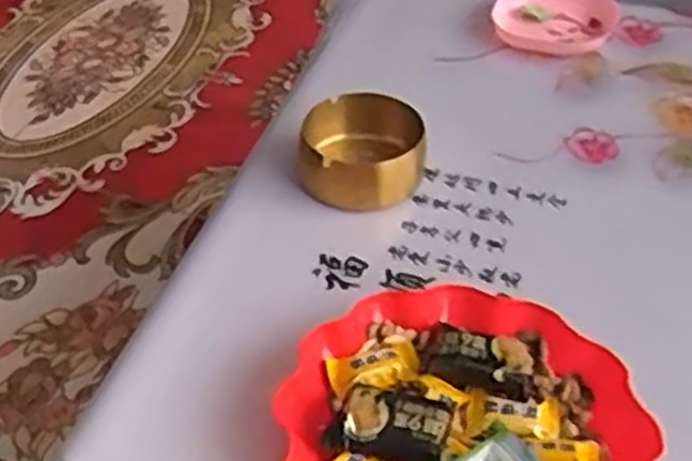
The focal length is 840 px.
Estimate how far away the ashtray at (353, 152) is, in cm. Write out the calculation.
Edges: (297, 151), (426, 151)
Actual size ≈ 12.0 cm
Apparent size = 426 − 297 = 129 px
Depth = focal length × actual size / apparent size = 840 × 12.0 / 129 = 78.1 cm
